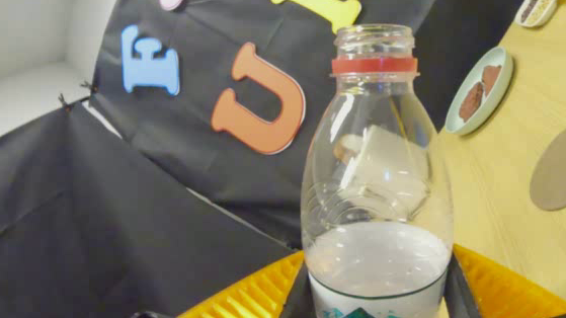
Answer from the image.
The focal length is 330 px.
Is it the case that the bottle at (377, 211) is closer to the camera than pixel (482, 229)? Answer in JSON.

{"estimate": true}

If you stretched a string from pixel (405, 91) straight to the bottle at (377, 211), how long would it be in m? Answer in JSON.

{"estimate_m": 0.046}

Which lies at the greater depth: pixel (327, 25) or pixel (496, 201)? Answer in JSON.

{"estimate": "pixel (327, 25)"}

Find the distance between pixel (418, 86) and the camera. (Unit: m) Answer in JSON.

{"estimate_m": 0.751}

Estimate the camera's range to pixel (218, 81). (Unit: m) Answer in JSON.

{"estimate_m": 1.027}

Compute the norm of the vector from pixel (327, 25) to pixel (418, 86). (Unit: m) Answer in JSON.

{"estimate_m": 0.307}

